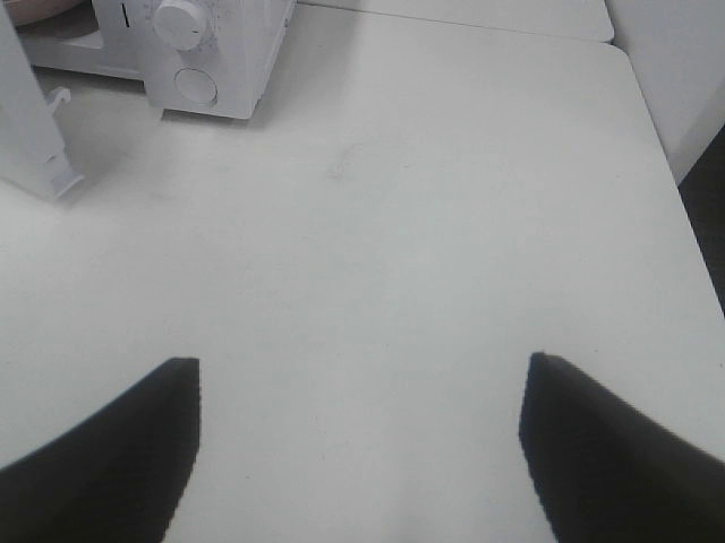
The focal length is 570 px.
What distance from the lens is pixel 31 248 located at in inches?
16.70

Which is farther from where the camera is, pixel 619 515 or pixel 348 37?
pixel 348 37

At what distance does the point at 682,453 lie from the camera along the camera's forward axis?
0.081 meters

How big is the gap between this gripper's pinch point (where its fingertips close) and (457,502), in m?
0.253

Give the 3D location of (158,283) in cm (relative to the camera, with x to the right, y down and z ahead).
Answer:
(-14.9, 2.4, 41.4)

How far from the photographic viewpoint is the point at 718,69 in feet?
1.639

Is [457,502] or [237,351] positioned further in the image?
[237,351]

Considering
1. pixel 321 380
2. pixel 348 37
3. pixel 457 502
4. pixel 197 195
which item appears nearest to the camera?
pixel 457 502

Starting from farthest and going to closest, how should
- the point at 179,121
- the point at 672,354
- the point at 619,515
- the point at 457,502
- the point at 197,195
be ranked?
the point at 179,121
the point at 197,195
the point at 672,354
the point at 457,502
the point at 619,515

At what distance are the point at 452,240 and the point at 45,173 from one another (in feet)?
1.041

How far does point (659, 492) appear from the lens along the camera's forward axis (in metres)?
0.073

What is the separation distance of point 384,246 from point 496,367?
0.422 feet

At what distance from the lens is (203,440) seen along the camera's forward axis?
0.348 meters

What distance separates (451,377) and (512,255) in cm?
12.7

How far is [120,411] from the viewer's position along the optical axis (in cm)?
9.2

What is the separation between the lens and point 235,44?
454 mm

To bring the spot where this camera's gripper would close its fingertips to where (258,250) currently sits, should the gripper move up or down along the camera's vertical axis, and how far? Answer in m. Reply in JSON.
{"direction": "up", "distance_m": 0.031}

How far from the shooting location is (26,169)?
1.393 feet

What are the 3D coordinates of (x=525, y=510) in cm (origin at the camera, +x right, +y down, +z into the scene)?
(9.6, 15.5, 33.8)

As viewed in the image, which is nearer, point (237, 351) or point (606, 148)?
point (237, 351)

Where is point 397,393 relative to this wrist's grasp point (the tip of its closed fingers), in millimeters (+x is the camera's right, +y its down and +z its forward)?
(23, 64, 256)

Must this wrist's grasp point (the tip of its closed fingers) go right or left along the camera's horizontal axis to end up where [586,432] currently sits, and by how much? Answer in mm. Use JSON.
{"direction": "right", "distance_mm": 37}

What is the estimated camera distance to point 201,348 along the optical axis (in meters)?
0.385

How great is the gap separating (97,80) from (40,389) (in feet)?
1.053

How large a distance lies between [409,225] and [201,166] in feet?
0.615

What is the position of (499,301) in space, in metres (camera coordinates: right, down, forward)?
(0.104, 0.039, 0.431)

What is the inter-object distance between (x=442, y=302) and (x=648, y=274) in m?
0.177
